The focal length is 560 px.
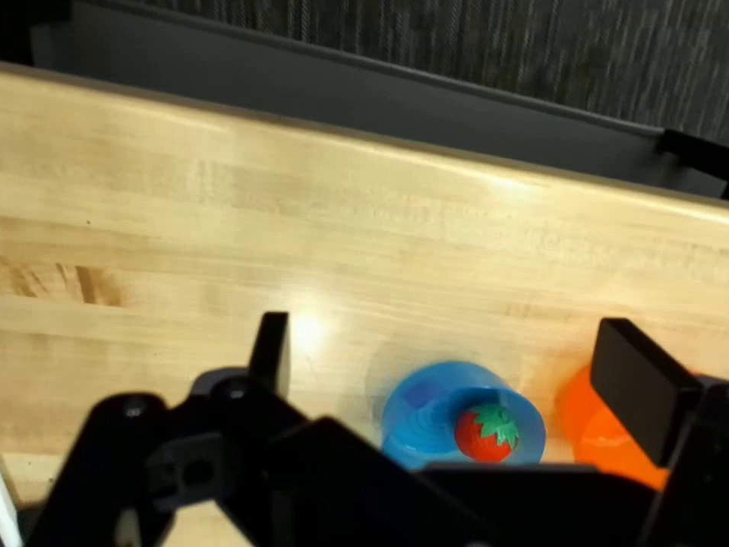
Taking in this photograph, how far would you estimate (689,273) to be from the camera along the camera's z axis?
406 millimetres

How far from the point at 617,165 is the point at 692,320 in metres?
1.168

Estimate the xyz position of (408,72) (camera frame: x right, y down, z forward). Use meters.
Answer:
(0.101, -0.469, 1.306)

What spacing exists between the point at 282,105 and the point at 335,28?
0.208 meters

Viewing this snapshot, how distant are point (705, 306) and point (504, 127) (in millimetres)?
1045

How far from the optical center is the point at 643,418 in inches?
5.43

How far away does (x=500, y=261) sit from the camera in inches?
14.82

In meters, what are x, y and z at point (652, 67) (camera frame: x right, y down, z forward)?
(0.701, -0.503, 1.389)

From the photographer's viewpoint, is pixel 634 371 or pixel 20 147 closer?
pixel 634 371

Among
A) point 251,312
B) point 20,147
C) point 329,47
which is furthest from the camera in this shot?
point 329,47

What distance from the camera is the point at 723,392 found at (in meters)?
0.120

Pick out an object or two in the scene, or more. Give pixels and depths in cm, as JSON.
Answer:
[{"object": "orange bowl", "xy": [603, 437], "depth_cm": 46.0}, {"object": "red toy strawberry", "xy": [485, 441], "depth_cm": 39.4}, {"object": "blue bowl", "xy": [418, 426], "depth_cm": 42.5}]

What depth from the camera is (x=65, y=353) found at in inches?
13.97

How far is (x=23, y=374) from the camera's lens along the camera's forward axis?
1.170ft

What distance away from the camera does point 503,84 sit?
1357 millimetres

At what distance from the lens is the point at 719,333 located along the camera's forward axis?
0.436 m

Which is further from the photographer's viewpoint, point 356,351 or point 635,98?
point 635,98

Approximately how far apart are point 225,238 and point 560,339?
252 millimetres
